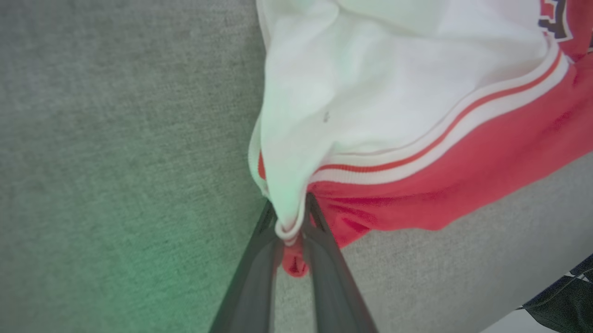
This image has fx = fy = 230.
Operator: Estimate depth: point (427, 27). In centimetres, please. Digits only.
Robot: 8.9
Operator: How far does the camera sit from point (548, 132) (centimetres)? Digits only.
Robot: 12.4
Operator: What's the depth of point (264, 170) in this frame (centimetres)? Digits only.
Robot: 8.5
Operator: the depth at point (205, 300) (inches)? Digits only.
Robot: 3.6
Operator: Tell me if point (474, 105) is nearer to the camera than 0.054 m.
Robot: no
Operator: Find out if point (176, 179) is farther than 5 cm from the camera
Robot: yes
